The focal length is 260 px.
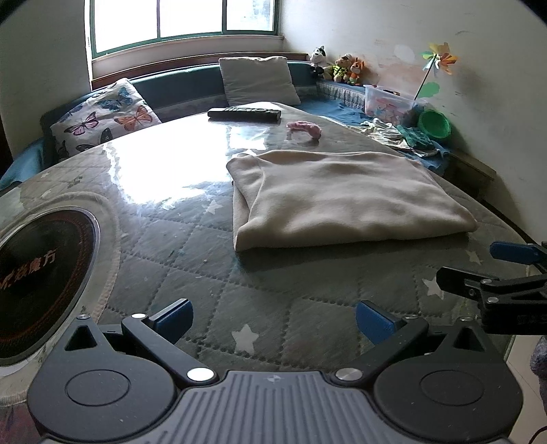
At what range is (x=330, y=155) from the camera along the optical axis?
312mm

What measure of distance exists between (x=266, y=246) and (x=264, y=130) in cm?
32.3

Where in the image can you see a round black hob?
(41,273)

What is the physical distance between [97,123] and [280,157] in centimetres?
139.4

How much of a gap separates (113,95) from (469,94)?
2.276 m

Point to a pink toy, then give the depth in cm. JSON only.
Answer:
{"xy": [306, 128], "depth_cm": 42.2}

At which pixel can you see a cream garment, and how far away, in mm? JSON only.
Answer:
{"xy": [338, 198], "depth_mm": 245}

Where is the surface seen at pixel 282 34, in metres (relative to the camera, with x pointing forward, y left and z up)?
(2.221, -0.078, 2.377)

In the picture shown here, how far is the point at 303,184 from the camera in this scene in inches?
10.26

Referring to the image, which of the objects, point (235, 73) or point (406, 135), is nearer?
point (406, 135)

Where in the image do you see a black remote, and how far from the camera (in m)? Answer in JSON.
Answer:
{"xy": [244, 114], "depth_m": 0.507}

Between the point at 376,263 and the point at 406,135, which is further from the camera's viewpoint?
the point at 406,135

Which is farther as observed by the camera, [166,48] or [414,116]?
[166,48]

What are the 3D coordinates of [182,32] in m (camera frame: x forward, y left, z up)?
(1.780, 0.933, 2.089)

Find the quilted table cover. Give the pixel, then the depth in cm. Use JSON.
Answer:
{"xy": [212, 273], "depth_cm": 20.1}

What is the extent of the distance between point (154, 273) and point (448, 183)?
16.97 inches

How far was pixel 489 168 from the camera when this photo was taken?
1.204 meters

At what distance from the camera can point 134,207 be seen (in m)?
0.264

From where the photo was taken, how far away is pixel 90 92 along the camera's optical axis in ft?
3.948

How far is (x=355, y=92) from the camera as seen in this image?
170.6 cm

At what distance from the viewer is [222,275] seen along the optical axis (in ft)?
0.657

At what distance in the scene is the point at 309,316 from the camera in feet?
0.579
